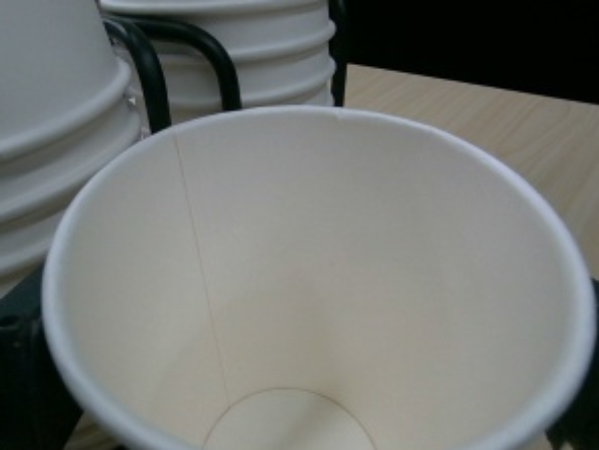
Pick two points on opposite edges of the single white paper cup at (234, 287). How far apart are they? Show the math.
True size ≈ 7.8 cm
Opposite edges: (43, 287), (591, 287)
Size in the image = 591 - 43 = 548 px
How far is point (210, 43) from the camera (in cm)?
13.1
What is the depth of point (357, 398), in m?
0.13
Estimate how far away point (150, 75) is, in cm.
12.0
